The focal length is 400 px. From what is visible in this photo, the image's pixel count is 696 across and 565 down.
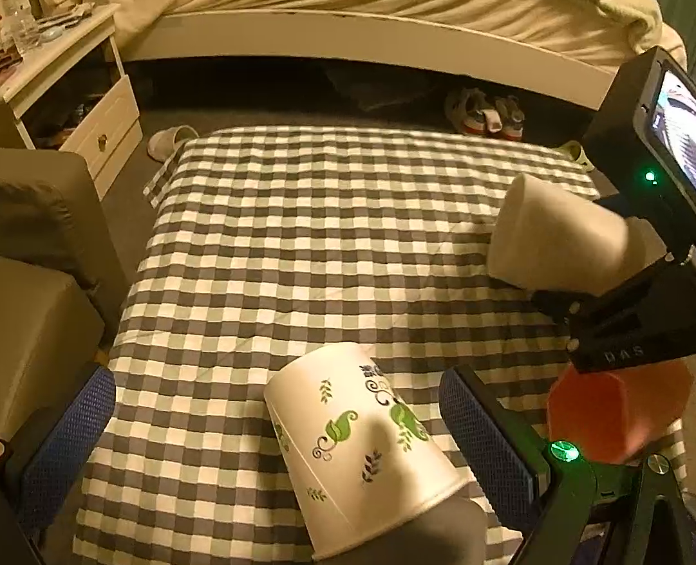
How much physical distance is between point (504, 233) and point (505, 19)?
3.094 feet

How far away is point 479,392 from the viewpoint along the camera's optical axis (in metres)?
0.10

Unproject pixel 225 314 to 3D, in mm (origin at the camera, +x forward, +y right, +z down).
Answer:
(226, -72, 19)

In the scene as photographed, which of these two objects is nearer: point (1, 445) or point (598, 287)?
point (1, 445)

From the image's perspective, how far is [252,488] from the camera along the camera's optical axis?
176mm

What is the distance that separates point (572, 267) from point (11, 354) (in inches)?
23.69

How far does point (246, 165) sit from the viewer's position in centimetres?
29.9

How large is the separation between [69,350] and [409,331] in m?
0.52

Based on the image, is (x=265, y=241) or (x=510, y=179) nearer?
(x=265, y=241)

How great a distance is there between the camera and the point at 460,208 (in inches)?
11.62

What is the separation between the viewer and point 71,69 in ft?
2.66

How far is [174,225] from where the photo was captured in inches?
10.10

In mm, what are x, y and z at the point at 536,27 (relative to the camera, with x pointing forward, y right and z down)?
(830, 553, -662)

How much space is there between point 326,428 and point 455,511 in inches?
2.37

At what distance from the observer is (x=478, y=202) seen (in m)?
0.30

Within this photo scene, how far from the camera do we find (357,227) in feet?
0.90

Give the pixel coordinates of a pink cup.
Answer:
(619, 413)

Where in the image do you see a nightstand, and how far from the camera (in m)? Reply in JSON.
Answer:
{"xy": [33, 72], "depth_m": 0.510}

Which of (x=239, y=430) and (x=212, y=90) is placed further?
(x=212, y=90)
